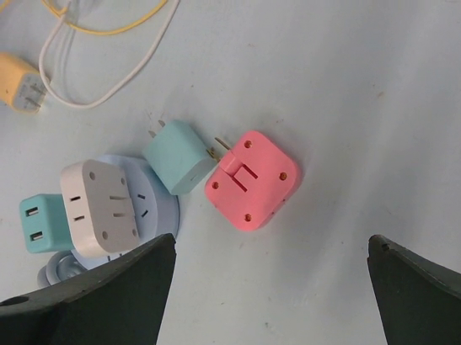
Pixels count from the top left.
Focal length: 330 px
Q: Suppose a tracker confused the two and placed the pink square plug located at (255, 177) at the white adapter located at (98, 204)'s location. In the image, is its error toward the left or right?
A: left
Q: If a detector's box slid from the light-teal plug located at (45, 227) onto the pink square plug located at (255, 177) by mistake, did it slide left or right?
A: right
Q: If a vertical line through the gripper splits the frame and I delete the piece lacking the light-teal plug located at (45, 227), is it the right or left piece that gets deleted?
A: right
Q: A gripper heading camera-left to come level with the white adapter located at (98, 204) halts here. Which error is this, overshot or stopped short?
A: stopped short
